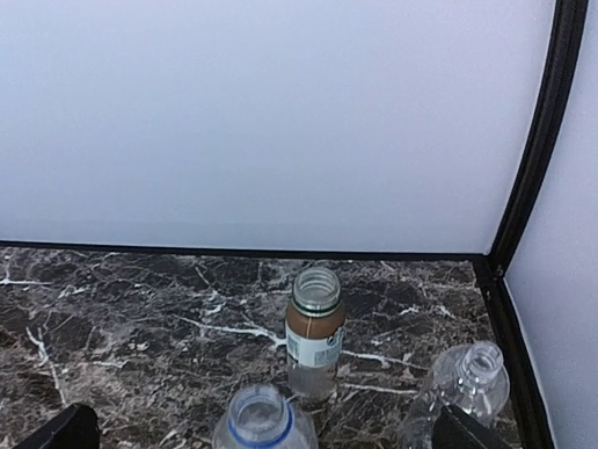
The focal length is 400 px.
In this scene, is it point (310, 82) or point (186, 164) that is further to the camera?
point (186, 164)

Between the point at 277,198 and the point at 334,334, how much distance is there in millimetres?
273

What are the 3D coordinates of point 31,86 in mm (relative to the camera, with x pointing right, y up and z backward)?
(-372, 199, -447)

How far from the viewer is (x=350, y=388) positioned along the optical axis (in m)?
0.416

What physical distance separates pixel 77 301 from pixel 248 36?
432 millimetres

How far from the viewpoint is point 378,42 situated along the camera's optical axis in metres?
0.417

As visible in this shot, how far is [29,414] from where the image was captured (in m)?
0.361

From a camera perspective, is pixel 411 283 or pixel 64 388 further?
pixel 411 283

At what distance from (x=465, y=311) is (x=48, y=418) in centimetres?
54.5

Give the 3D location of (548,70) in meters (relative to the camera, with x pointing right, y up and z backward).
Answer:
(0.317, 0.192, -0.408)

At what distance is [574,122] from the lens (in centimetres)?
40.0

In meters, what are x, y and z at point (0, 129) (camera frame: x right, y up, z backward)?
(-0.464, 0.154, -0.486)

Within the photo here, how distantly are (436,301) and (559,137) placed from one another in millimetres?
276

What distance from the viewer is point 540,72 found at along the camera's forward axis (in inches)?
16.52

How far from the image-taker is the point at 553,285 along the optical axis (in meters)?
0.450

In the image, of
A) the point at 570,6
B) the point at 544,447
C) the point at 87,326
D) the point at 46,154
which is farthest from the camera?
the point at 46,154

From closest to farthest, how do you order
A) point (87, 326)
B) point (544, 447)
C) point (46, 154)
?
point (544, 447), point (87, 326), point (46, 154)

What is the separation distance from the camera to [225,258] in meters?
0.580

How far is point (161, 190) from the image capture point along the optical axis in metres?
0.557

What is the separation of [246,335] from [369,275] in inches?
7.55

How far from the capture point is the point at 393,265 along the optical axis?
565mm

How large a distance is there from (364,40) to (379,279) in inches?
12.37

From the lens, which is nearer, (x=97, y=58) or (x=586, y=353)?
(x=586, y=353)
